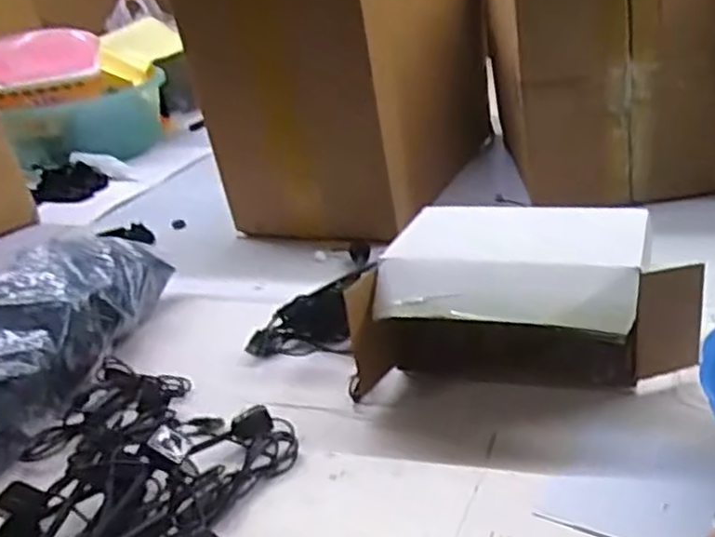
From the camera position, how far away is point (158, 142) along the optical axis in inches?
65.43

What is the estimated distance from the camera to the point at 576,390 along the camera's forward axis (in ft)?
2.135

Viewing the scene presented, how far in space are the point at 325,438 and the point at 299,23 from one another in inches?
20.44

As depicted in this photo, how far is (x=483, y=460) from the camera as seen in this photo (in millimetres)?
594

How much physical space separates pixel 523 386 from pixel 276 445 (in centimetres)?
23.3

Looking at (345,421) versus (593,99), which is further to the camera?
(593,99)

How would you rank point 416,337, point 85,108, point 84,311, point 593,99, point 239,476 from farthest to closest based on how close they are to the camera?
1. point 85,108
2. point 593,99
3. point 84,311
4. point 416,337
5. point 239,476

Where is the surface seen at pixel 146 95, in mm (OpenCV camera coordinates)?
(-417, -352, 1615)

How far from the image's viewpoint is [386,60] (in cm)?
93.7

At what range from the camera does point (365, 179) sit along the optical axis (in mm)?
977

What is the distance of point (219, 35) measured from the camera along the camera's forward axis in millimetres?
968

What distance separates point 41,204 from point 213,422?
78.8 cm

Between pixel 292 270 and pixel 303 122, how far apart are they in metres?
0.198

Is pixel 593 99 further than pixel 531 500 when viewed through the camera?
Yes

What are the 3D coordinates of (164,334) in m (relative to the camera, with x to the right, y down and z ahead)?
(-0.218, 0.080, 0.894)

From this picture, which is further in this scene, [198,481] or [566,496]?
[198,481]

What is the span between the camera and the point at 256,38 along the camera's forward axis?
95.5 centimetres

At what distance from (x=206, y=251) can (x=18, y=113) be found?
541 mm

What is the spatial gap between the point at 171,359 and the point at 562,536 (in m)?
0.491

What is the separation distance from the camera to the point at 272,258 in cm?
107.2

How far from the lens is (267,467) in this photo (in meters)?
0.635

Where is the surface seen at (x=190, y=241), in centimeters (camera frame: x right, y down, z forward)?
(-23.8, -3.7, 113.8)

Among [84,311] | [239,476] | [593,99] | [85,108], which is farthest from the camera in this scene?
[85,108]
